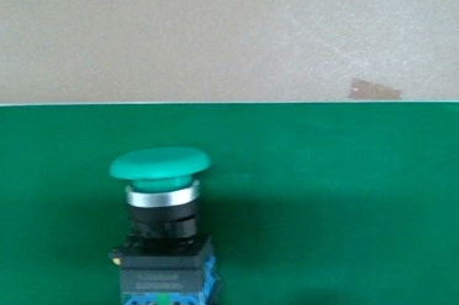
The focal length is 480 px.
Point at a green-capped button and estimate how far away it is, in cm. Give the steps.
Location: (156, 170)
Endpoints: (109, 170), (202, 170)
Size in the image = 202 − 109 = 93 px
True size ≈ 3.9 cm
Depth = focal length × true size ÷ size in the image = 480 × 3.9 ÷ 93 = 20.1 cm
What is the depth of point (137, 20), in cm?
27.7
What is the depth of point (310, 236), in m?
0.206
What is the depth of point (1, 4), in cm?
28.1
